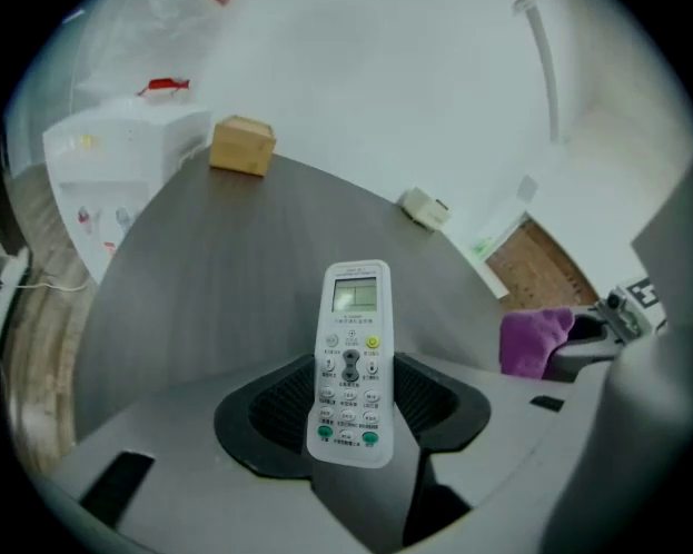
**So which is further, the spot at [314, 267] or the remote control at [354, 365]?**
the spot at [314, 267]

**Which of the spot at [316, 319] and the spot at [249, 364] is at the front, depth-wise?**
the spot at [249, 364]

**Which would the camera see as farther away: the spot at [414, 150] or the spot at [457, 284]?**
the spot at [414, 150]

**Say the depth of the spot at [360, 270]. (in millimetres)**
112 millimetres

**Tell me how far into the scene the spot at [447, 356] sits, measured from the camera. (in millimetres)**
212 millimetres

